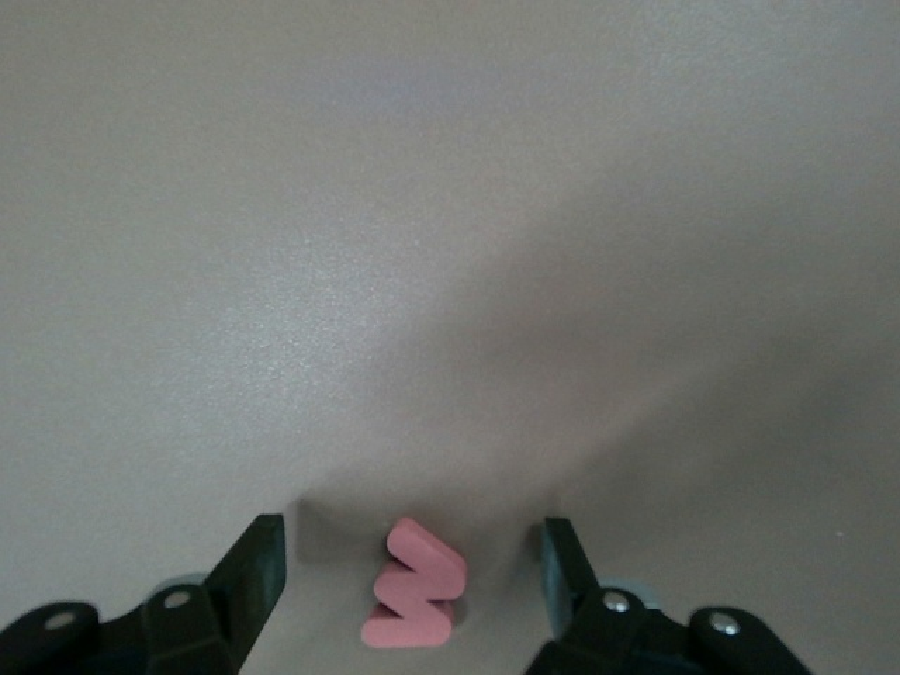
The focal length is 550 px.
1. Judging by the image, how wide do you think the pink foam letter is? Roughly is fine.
22 millimetres
